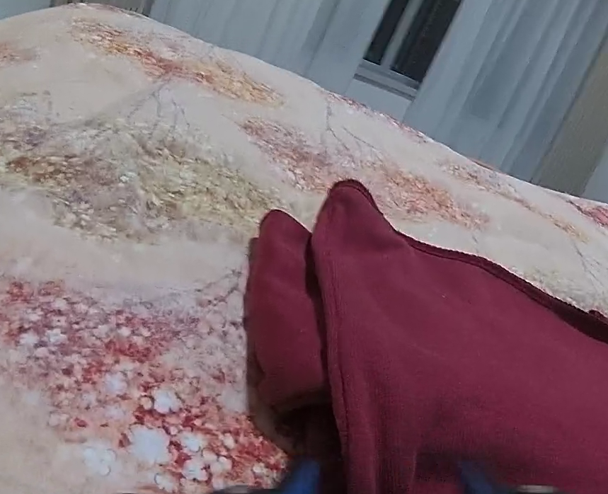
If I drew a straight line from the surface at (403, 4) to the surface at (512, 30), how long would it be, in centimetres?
approx. 91.0 cm
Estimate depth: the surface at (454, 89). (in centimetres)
approx. 272.8 cm
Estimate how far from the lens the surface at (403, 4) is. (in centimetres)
approx. 323.7 cm
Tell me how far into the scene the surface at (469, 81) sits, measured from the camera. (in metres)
approx. 2.707 m
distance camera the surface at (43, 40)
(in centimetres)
approx. 52.0 cm
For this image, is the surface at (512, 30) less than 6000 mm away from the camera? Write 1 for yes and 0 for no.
1
